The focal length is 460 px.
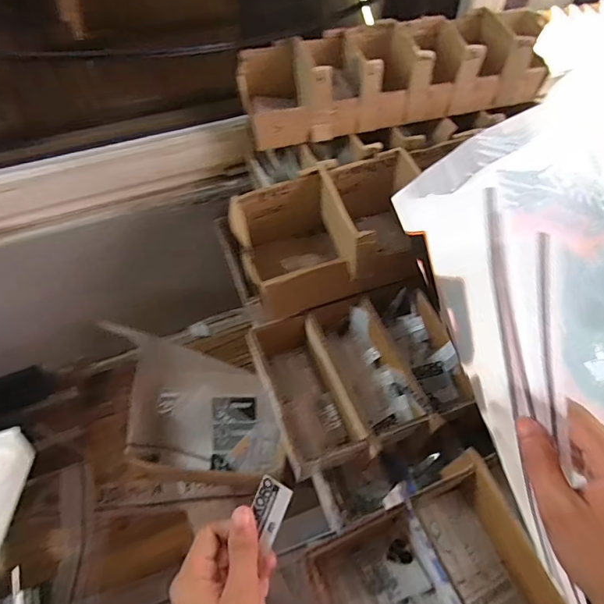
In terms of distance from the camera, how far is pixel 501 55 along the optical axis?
49.5cm

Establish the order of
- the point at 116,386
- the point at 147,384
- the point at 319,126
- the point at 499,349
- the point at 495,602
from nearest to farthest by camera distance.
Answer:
the point at 499,349
the point at 495,602
the point at 319,126
the point at 147,384
the point at 116,386

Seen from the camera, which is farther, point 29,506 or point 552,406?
point 29,506

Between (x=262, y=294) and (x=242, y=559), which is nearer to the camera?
(x=242, y=559)

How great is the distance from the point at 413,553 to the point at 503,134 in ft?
1.364

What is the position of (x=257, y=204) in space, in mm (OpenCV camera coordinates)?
(-46, -103, 492)

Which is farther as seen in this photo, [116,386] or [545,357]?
[116,386]

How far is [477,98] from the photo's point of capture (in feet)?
1.719

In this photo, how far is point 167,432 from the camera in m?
0.660

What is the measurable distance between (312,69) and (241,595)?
1.481 ft

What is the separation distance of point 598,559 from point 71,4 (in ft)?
5.607

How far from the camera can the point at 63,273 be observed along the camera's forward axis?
2.500 ft

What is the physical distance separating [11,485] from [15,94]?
0.673 metres

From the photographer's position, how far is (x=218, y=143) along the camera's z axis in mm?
559

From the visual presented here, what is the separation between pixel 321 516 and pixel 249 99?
52.5 centimetres

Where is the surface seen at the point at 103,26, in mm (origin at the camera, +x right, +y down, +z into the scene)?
(-595, -828, 1420)

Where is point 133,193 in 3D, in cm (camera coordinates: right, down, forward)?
(-20.6, -13.3, 57.1)

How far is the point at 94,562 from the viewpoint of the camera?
60.9 cm

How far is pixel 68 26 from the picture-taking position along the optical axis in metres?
1.391

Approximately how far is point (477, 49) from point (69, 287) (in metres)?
0.682

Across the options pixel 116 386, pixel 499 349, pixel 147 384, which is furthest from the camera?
pixel 116 386

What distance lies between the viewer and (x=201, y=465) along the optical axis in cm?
65.1

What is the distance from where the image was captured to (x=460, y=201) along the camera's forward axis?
1.054 feet
